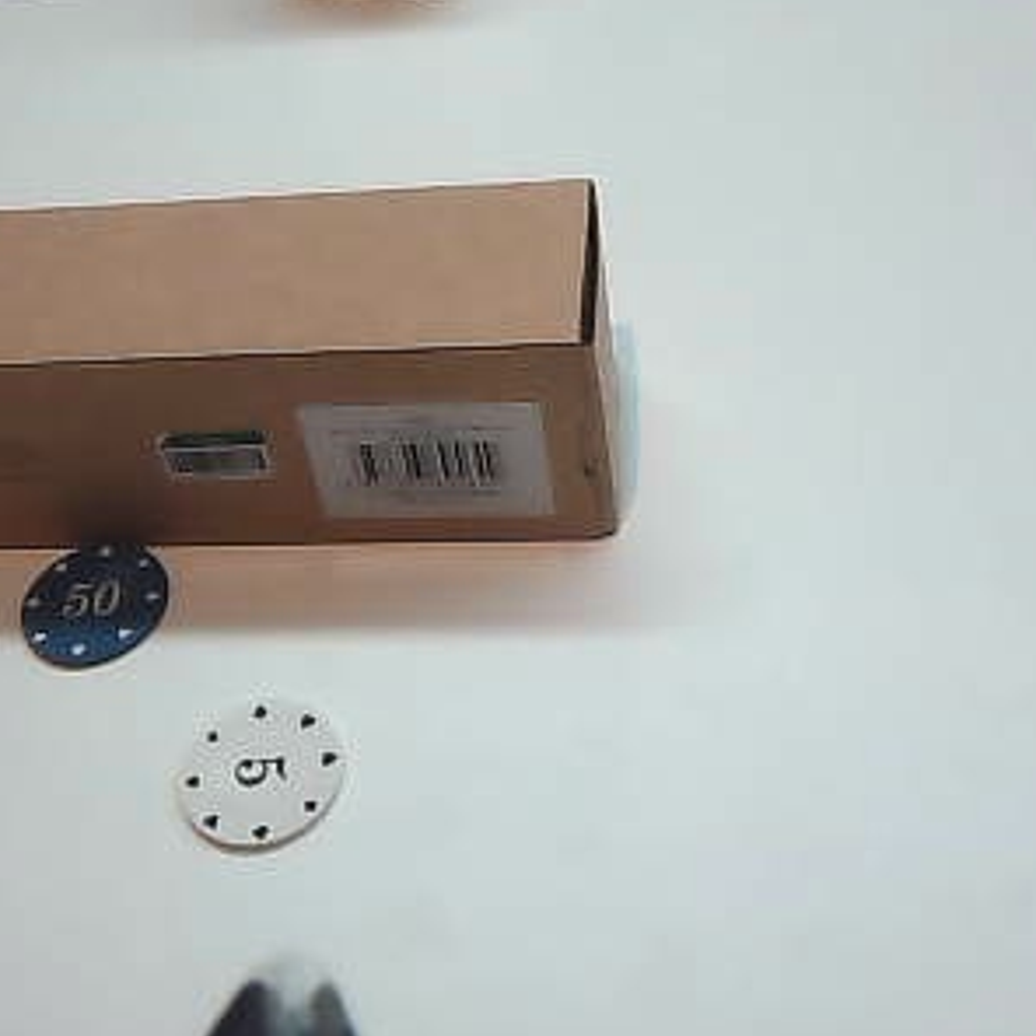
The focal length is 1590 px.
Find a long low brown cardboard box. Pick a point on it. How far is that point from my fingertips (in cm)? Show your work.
Where the fingertips would meet: pixel (287, 989), depth ≈ 9.6 cm
Long low brown cardboard box: pixel (50, 379), depth ≈ 38.9 cm
Forward = object depth - fingertip depth = 38.9 - 9.6 = 29.3 cm
Right of the fingertips ≈ -8.5 cm
Down from the fingertips ≈ -3.5 cm
Straight-line distance = √(forward² + right² + down²) = √(29.3² + (-8.5)² + (-3.5)²) = 30.7 cm
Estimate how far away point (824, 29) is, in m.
0.56
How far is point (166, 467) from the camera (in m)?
0.41
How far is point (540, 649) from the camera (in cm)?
38.3
